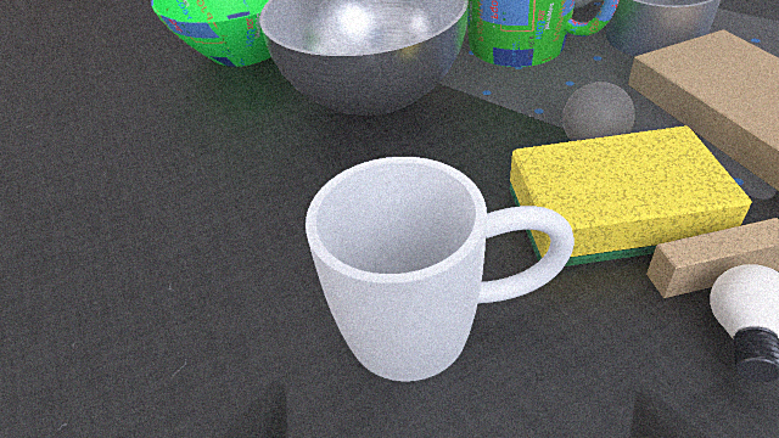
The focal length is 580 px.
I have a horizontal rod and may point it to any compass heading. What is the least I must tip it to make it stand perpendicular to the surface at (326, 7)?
16 degrees

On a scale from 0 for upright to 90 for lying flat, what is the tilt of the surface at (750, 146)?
0 degrees

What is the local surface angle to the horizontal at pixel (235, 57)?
53 degrees

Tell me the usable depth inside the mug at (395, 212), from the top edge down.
3 inches

